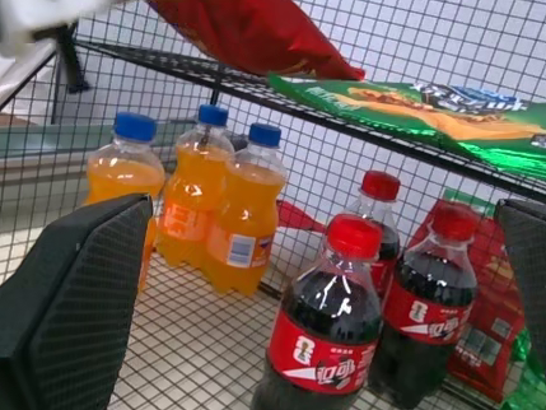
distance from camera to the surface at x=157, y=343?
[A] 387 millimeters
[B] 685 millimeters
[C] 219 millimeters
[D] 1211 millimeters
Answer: A
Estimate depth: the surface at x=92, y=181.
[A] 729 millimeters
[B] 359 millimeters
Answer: B
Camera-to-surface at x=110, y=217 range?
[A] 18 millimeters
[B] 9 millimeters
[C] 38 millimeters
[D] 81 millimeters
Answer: D
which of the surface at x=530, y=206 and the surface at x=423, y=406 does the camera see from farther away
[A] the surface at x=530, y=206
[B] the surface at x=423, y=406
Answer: B
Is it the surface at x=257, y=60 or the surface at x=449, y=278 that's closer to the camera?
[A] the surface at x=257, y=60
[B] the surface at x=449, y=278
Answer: A
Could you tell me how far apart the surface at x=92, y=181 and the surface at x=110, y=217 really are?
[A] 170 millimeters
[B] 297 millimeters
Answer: B
